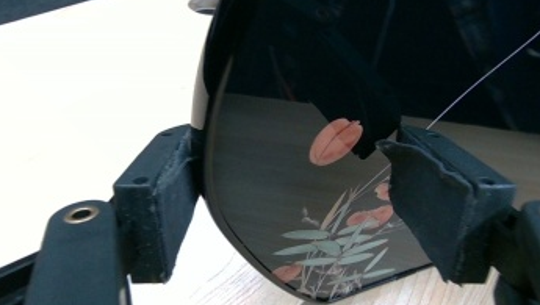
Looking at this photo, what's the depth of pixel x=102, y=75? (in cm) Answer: 28.4 centimetres
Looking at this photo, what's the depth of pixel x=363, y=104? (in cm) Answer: 9.4 centimetres
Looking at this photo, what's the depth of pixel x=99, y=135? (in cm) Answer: 24.0 centimetres
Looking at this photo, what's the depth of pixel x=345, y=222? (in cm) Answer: 12.6 centimetres
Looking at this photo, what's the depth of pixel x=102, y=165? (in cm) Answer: 22.3 centimetres
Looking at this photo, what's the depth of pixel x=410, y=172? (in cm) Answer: 9.5 centimetres
